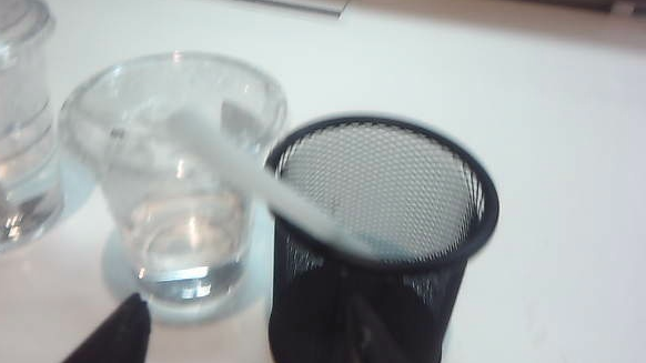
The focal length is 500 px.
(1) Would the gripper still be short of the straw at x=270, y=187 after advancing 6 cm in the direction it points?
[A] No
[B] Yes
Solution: [B]
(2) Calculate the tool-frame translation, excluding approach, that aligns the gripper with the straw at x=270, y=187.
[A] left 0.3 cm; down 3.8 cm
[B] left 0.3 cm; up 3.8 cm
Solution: [A]
